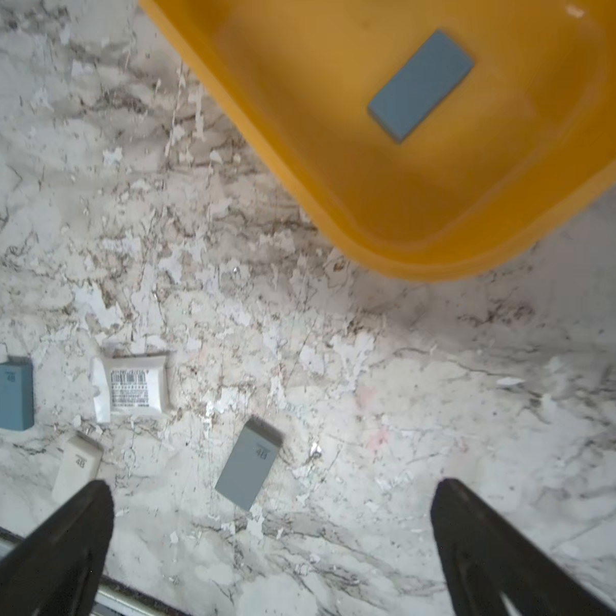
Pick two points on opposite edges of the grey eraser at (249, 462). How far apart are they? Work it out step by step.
Physical size ≈ 2.6 cm
Edge pixels: (230, 453), (269, 472)
Size in pixels = √((269 - 230)² + (472 - 453)²) = 43 px
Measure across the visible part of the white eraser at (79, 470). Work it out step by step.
Physical size ≈ 2.7 cm
Edge pixels: (60, 465), (97, 475)
Size in pixels = √((97 - 60)² + (475 - 465)²) = 38 px
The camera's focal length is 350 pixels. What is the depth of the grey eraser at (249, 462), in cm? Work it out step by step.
Depth = focal length × physical size / size in pixels = 350 × 2.6 / 43 = 21.2 cm
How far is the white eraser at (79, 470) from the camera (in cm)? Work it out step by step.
Depth = focal length × physical size / size in pixels = 350 × 2.7 / 38 = 24.9 cm
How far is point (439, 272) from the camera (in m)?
0.124
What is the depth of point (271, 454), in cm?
20.3
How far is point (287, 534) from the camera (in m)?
0.214
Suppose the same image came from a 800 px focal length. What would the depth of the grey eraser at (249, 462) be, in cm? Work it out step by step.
Depth = focal length × physical size / size in pixels = 800 × 2.6 / 43 = 48.4 cm
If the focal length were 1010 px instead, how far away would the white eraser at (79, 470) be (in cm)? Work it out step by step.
Depth = focal length × physical size / size in pixels = 1010 × 2.7 / 38 = 71.8 cm
